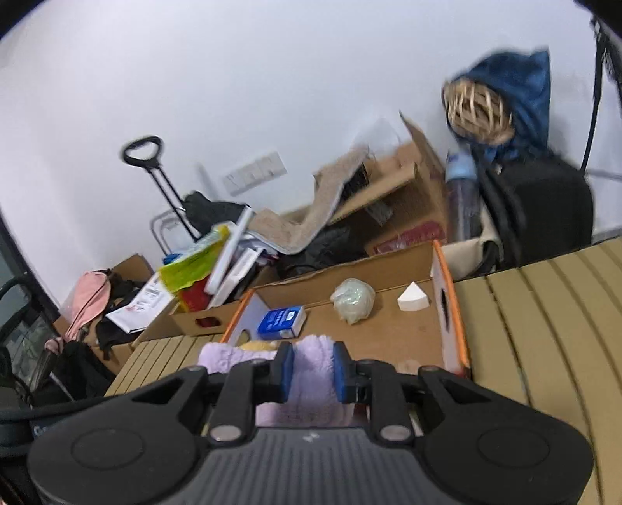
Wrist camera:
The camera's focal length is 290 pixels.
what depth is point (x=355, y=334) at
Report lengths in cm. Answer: 40.3 centimetres
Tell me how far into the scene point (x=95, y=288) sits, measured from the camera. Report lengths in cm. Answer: 125.4 centimetres
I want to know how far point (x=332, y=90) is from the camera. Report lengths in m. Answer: 0.743 metres
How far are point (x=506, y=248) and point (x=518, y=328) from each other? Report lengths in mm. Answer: 138 millimetres
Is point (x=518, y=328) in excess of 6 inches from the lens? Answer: yes
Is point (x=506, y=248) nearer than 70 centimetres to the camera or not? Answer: yes
